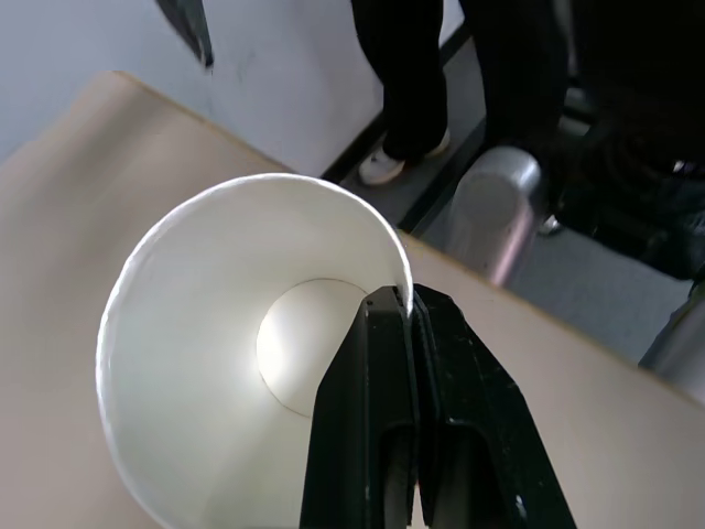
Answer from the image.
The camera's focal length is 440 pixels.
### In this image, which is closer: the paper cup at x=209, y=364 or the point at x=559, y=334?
The paper cup at x=209, y=364.

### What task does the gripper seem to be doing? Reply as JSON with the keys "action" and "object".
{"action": "gripping by the rim", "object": "white cup"}

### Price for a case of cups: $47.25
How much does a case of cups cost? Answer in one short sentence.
A case of cups costs $47.25.

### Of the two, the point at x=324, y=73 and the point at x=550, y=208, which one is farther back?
The point at x=324, y=73.

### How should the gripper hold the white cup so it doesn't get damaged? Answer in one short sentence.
Pinch its rim gently so the thin wall doesn't crumple.

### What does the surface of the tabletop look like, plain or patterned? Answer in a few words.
Plain and smooth, light beige

